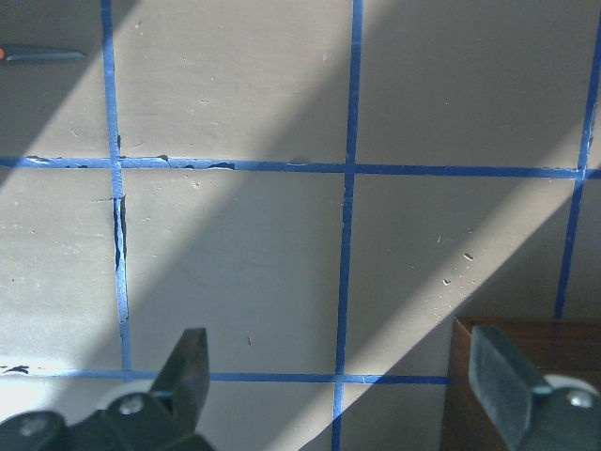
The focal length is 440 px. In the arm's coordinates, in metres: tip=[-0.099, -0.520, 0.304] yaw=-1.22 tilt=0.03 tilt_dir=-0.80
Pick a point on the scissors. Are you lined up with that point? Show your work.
Scissors: pixel (11, 54)
Going straight down, the gripper lands at: (317, 206)
Gap right in the image ≈ -0.291 m
Gap up in the image ≈ 0.154 m
Image right, in the arm's axes = (cos(yaw), sin(yaw)) = (cos(-1.22), sin(-1.22)) = (0.344, -0.939)
Image up, in the arm's axes = (-sin(yaw), cos(yaw)) = (0.939, 0.344)
Move = gap right · image right + gap up · image up = -0.291 · (0.344, -0.939) + 0.154 · (0.939, 0.344) = (0.045, 0.326) m
Goal = tip + move = (-0.099, -0.520) + (0.045, 0.326) = (-0.054, -0.194) m
Distance to move = √(0.045² + 0.326²) = 0.329 m
Lined up (within 0.02 m)? 0.329 ≥ 0.02, so no
